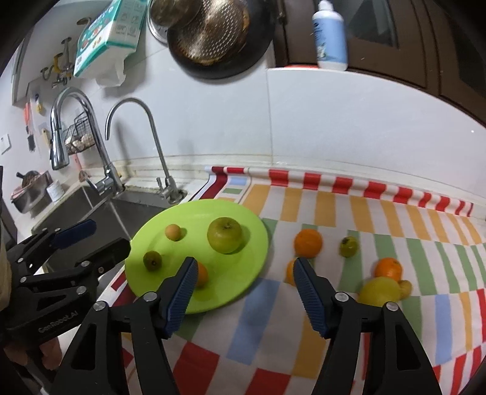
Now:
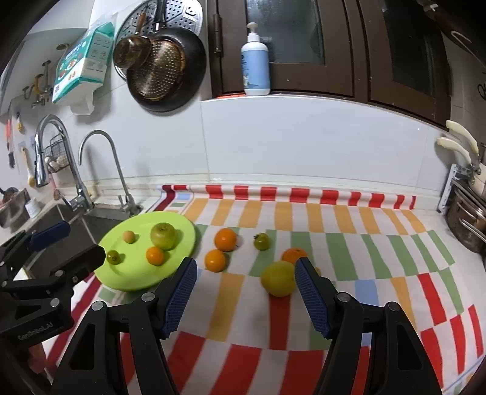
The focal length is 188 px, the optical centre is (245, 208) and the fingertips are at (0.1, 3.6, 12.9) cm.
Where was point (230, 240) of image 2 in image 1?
[317, 244]
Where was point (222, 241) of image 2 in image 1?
[307, 245]
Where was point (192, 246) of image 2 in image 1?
[267, 251]
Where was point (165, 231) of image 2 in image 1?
[230, 231]
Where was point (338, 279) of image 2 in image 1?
[422, 293]
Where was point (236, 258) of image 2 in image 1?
[319, 267]
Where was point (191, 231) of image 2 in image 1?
[262, 231]
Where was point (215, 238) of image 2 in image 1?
[295, 240]
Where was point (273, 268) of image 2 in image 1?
[380, 286]
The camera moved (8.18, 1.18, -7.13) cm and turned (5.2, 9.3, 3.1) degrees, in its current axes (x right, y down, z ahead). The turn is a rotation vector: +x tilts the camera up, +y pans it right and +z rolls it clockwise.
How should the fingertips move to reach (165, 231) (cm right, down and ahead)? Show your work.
Same point in image 1: (230, 231)
Lens distortion: too large to triangulate
Estimated depth ≈ 30.1 cm
Right of the camera ≈ -13.7 cm
Down from the camera ≈ 4.0 cm
From the fingertips = (right, down, depth) - fingertips = (-13.7, 4.0, 30.1) - (0.1, 3.6, 12.9) = (-13.8, 0.4, 17.2) cm
Between the fingers? no
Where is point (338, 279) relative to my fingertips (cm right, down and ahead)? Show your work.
Same point in image 1: (422, 293)
Lens distortion: too large to triangulate
Estimated depth ≈ 24.8 cm
Right of the camera ≈ 14.3 cm
Down from the camera ≈ 10.8 cm
From the fingertips = (right, down, depth) - fingertips = (14.3, 10.8, 24.8) - (0.1, 3.6, 12.9) = (14.2, 7.2, 11.9) cm
Between the fingers? no
